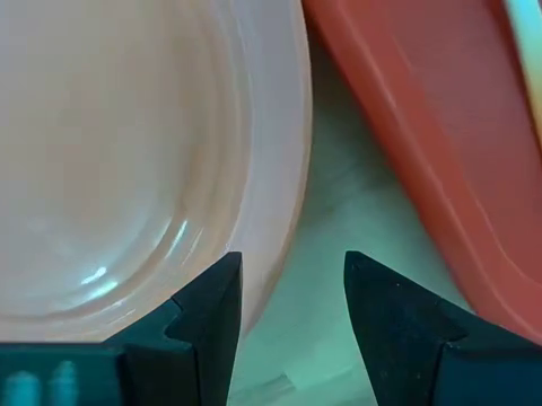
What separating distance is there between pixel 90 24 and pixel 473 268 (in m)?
0.154

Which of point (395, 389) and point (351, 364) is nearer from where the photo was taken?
point (395, 389)

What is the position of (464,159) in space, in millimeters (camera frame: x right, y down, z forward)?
(68, -15, 129)

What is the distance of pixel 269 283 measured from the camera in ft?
0.395

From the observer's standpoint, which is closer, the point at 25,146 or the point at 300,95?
the point at 300,95

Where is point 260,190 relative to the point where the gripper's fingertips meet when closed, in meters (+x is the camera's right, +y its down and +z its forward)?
(-0.012, -0.024, 0.015)

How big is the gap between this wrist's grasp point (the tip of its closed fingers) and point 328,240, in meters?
0.036

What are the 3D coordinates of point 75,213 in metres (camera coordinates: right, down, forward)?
(-0.078, 0.004, 0.143)

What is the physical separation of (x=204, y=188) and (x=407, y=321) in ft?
0.286

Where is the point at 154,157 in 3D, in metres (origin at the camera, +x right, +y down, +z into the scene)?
(-0.044, -0.017, 0.137)

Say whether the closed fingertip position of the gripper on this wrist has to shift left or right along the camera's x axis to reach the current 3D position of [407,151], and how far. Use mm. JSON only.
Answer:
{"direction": "right", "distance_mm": 33}

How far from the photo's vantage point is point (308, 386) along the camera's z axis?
0.528 feet

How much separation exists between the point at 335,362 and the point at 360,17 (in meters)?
0.133

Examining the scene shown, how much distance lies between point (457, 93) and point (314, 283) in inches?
3.40

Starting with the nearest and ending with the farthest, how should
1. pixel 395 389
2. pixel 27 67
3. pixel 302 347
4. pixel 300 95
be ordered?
1. pixel 395 389
2. pixel 300 95
3. pixel 27 67
4. pixel 302 347

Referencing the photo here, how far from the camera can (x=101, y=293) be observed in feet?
0.497

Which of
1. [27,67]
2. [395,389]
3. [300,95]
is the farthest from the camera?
[27,67]

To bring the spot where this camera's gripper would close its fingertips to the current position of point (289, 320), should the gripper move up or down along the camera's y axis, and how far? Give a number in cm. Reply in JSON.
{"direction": "down", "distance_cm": 2.9}

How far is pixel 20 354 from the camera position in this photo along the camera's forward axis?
3.4 centimetres

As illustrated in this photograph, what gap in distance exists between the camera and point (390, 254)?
14.2 centimetres

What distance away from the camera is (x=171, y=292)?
0.146 metres

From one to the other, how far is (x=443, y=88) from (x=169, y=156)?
9.9 centimetres

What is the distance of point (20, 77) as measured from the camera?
132mm

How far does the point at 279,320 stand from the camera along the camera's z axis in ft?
0.502

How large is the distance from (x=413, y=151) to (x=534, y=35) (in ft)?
0.176

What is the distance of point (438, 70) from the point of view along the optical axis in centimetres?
12.2

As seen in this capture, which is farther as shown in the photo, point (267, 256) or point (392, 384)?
point (267, 256)
